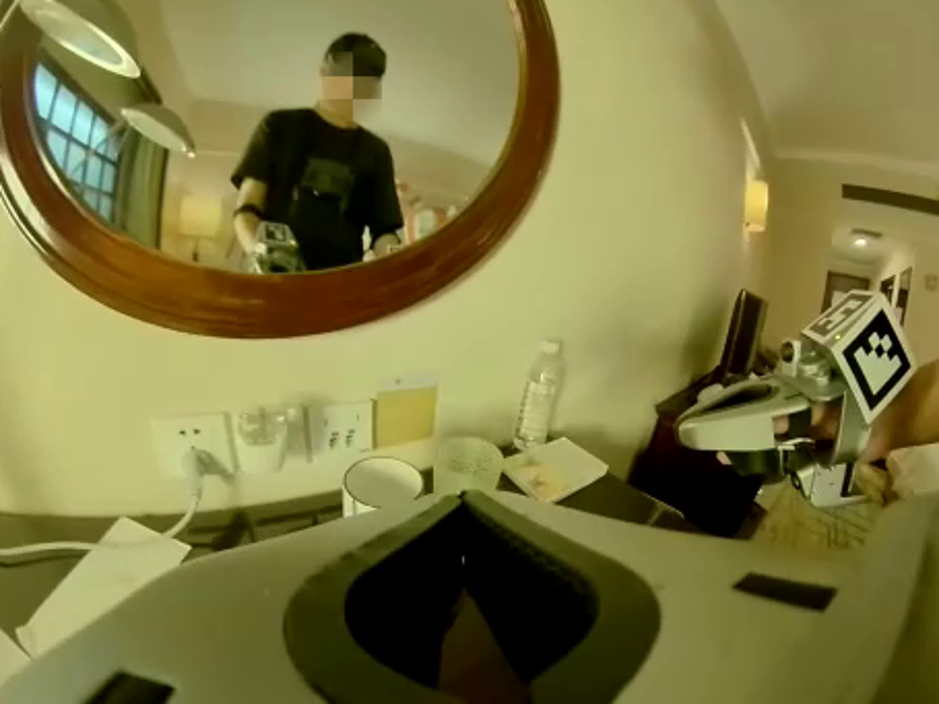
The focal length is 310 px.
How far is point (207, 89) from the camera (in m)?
0.225
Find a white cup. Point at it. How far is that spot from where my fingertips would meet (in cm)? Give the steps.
Where the fingertips would meet: at (479, 478), depth ≈ 11.0 cm
White cup: at (374, 482), depth ≈ 29.3 cm
Forward = object depth - fingertip depth = 29.3 - 11.0 = 18.3 cm
Right of the fingertips ≈ -9.2 cm
Down from the fingertips ≈ 9.5 cm
Distance = √(forward² + right² + down²) = √(18.3² + (-9.2)² + 9.5²) = 22.6 cm
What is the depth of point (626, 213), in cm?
66.6
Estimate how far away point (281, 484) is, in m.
0.376
